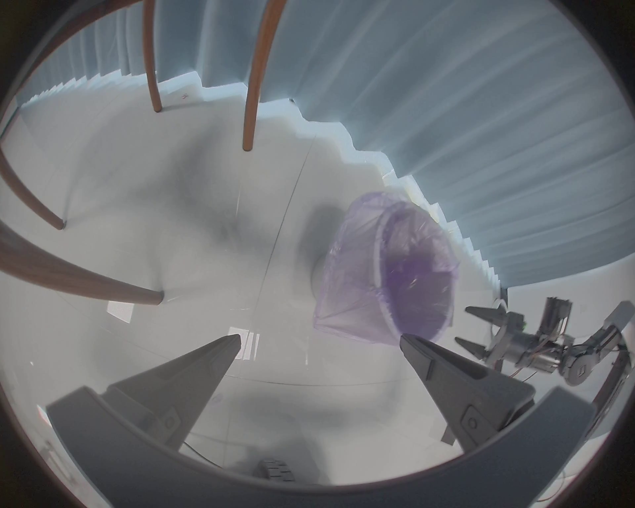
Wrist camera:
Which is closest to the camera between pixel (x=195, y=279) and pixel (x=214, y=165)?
Pixel (x=195, y=279)
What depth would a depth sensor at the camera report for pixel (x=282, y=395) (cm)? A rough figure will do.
About 32 cm
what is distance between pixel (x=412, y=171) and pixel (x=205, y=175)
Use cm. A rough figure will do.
About 70 cm
